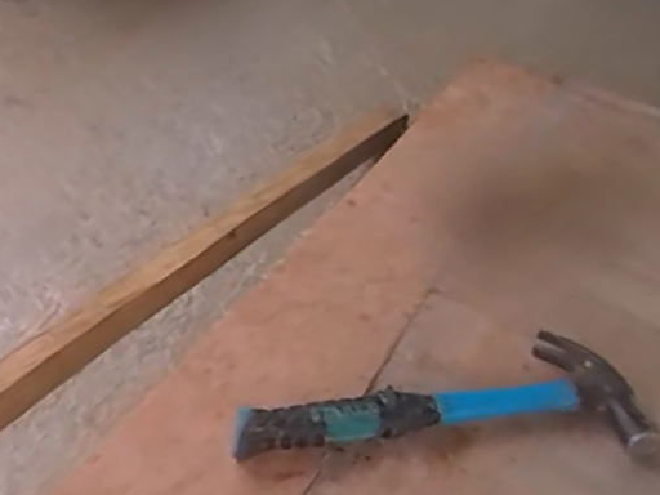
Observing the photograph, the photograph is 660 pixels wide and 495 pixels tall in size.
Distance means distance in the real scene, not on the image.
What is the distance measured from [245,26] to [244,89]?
0.328 metres

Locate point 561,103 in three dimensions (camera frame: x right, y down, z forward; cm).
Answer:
(35.8, -22.2, 122.9)

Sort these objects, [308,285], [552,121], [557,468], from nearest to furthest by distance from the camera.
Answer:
[557,468], [308,285], [552,121]

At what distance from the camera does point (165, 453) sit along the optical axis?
582 millimetres

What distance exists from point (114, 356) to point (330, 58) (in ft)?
2.311

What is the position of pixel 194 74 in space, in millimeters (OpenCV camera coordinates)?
(-226, -289, 1335)

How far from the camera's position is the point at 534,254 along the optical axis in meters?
0.909

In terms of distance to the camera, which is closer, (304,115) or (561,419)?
(561,419)

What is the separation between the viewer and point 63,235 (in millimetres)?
1032

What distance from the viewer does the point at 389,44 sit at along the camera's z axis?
133.4 cm

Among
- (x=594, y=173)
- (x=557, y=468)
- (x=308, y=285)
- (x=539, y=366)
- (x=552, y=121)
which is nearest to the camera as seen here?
(x=557, y=468)

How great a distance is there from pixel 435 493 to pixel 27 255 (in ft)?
2.093

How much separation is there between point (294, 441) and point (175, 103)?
813 millimetres

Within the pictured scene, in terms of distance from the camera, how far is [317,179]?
3.064ft

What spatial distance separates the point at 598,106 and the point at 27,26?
1.013 metres

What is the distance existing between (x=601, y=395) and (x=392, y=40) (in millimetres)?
835

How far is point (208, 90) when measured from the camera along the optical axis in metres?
1.286

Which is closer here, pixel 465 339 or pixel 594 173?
pixel 465 339

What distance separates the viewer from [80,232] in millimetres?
1037

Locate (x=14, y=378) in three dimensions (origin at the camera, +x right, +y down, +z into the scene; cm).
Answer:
(-23.6, 9.8, 60.5)

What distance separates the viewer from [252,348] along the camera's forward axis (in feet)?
2.242

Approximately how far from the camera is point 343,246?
0.832m

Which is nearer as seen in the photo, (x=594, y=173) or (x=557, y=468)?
(x=557, y=468)
